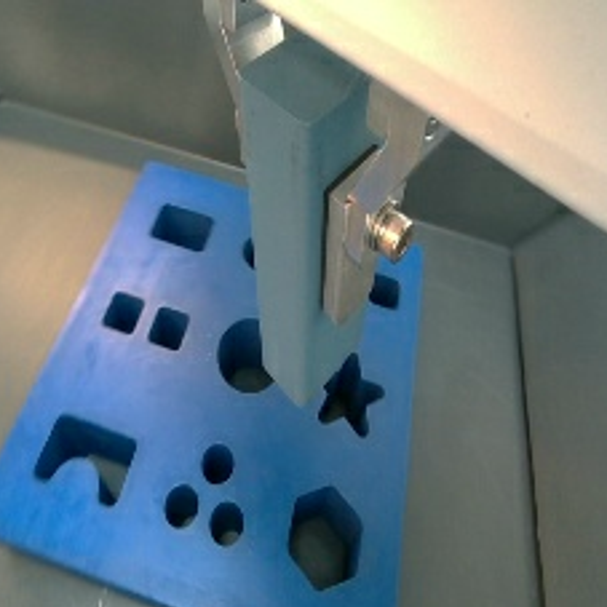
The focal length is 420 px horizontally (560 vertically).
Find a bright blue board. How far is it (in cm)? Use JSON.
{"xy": [250, 514], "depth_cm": 23.2}
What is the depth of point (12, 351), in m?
0.32
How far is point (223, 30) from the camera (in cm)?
11.4
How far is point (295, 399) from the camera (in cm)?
18.7
